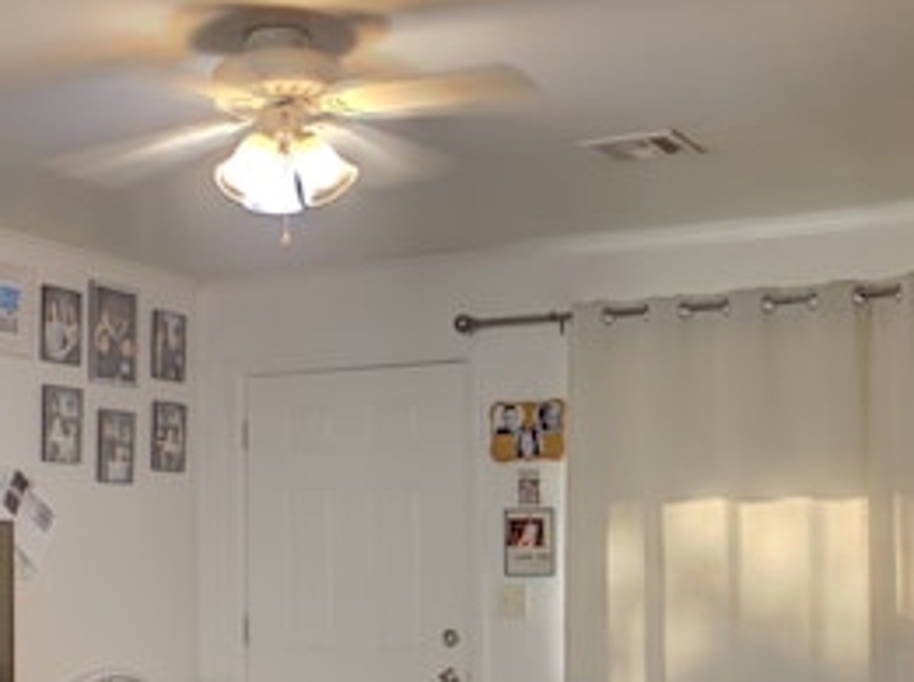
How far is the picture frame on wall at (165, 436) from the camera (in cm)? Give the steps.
Edges: (169, 400), (167, 474)
Real size: about 26.9 cm
Size in the image = sqrt((169 - 167)^2 + (474 - 400)^2) = 74 px
Focal length: about 1540 px
Distance from the camera = focal length * real size / size in the image = 1540 * 26.9 / 74 = 559.8 cm
